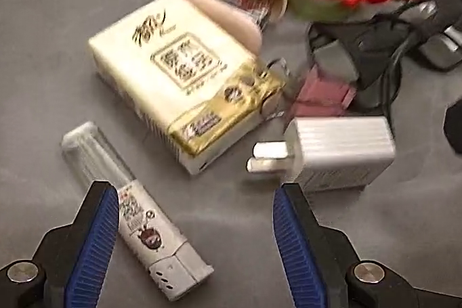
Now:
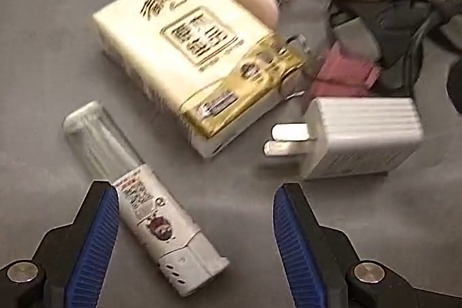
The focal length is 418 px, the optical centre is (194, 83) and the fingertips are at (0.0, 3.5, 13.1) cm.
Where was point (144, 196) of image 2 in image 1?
[136, 209]
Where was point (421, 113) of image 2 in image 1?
[395, 130]
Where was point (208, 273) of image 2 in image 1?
[195, 280]
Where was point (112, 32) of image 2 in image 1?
[106, 57]
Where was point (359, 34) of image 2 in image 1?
[337, 57]
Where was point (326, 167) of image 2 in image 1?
[303, 182]
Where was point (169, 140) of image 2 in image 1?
[159, 158]
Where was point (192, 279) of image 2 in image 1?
[179, 285]
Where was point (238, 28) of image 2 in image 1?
[222, 53]
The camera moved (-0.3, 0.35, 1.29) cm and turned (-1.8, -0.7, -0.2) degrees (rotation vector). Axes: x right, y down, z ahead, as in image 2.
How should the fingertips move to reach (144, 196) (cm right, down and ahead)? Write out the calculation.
Same point in image 1: (136, 209)
Lens distortion: small
With the camera's turn undone = (136, 209) rotated by (1.8, 0.7, 0.2) degrees = (141, 194)
Shift in x = 141 − 144 = -3 px, too small to triangulate
Depth ≈ 14.0 cm
Right of the camera = (x − centre x) × depth ÷ focal length = (144 − 194) × 14.0 ÷ 418 = -1.7 cm
Down from the camera = (y − centre y) × depth ÷ focal length = (196 − 83) × 14.0 ÷ 418 = 3.8 cm
From the fingertips = (right, down, depth) − fingertips = (-1.7, 3.8, 14.0) − (0.0, 3.5, 13.1) = (-1.7, 0.3, 0.9) cm
Between the fingers? maybe
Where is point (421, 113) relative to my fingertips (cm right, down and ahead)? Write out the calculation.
Same point in image 1: (395, 130)
Lens distortion: too large to triangulate
Depth ≈ 18.0 cm
Right of the camera ≈ 11.0 cm
Down from the camera ≈ 1.4 cm
From the fingertips = (right, down, depth) − fingertips = (11.0, 1.4, 18.0) − (0.0, 3.5, 13.1) = (11.0, -2.1, 4.9) cm
Between the fingers? no
